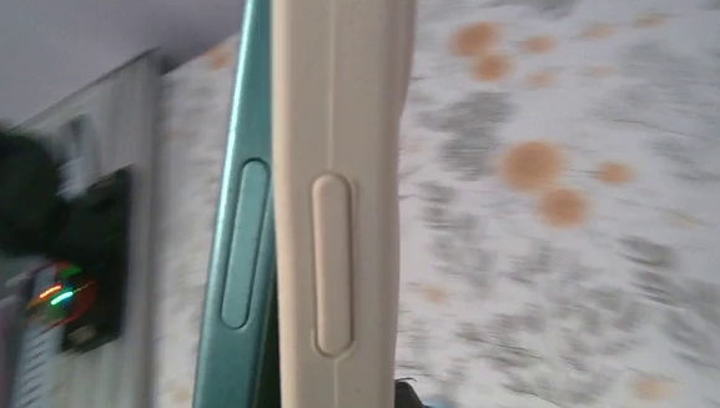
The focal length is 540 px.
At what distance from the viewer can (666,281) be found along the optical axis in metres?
0.294

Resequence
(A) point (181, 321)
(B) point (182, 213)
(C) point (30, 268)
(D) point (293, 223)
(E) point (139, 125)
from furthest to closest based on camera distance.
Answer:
(E) point (139, 125)
(C) point (30, 268)
(B) point (182, 213)
(A) point (181, 321)
(D) point (293, 223)

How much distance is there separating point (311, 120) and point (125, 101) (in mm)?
683

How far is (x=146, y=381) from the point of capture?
0.414m

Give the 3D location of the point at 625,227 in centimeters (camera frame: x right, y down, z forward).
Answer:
(15.8, 1.4, 31.9)

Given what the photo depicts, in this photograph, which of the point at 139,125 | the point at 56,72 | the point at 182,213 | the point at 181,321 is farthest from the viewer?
the point at 56,72

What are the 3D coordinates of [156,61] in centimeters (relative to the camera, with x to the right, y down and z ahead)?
(-26.6, -18.6, 70.2)

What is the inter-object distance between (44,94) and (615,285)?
28.62 inches

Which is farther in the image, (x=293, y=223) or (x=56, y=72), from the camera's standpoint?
(x=56, y=72)

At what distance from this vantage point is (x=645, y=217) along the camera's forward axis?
1.043ft

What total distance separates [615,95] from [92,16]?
1.942 ft

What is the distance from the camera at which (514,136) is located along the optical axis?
0.390 metres

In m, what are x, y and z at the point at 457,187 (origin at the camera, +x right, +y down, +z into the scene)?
(0.069, -0.011, 0.386)

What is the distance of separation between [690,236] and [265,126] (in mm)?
316

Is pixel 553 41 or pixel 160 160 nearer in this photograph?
pixel 553 41

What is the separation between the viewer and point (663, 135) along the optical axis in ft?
1.121

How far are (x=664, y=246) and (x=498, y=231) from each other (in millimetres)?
96

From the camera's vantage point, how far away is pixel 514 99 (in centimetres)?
40.8

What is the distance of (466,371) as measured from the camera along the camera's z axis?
313 mm

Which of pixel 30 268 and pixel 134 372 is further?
pixel 30 268

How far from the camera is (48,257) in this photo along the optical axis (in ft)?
1.494

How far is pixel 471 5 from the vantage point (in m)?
0.486

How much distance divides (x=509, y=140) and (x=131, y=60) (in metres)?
0.533
